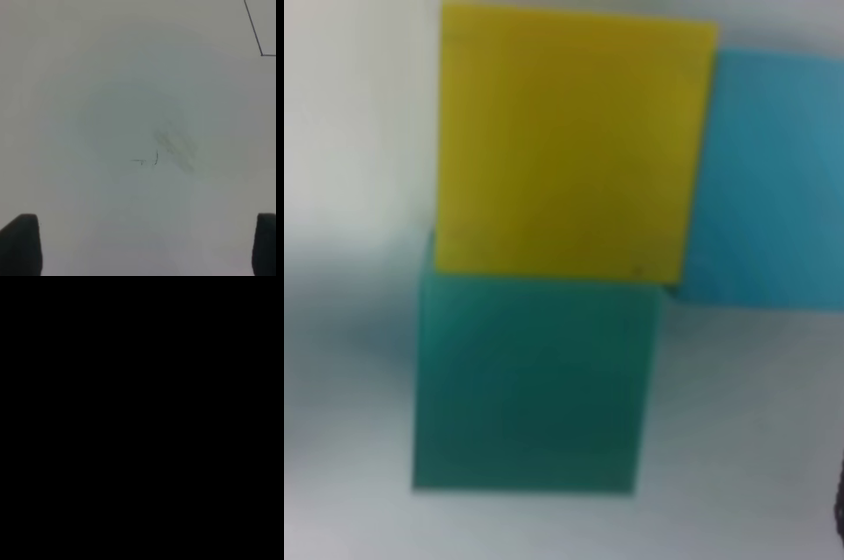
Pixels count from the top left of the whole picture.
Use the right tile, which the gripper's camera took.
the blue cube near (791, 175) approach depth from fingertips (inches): 0.7
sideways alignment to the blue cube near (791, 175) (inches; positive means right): 1.7
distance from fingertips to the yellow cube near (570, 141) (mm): 53
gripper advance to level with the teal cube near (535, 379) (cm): 0.8
